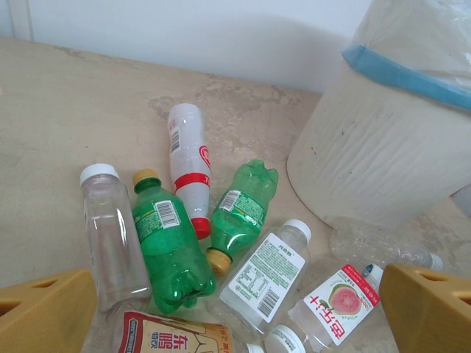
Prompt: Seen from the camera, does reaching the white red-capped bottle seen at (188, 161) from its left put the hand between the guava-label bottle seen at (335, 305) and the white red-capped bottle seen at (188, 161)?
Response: no

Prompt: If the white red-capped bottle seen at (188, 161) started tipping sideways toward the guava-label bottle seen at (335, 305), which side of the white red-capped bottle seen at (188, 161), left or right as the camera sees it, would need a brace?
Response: right

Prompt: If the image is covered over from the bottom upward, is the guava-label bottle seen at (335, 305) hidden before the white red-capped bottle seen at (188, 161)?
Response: yes

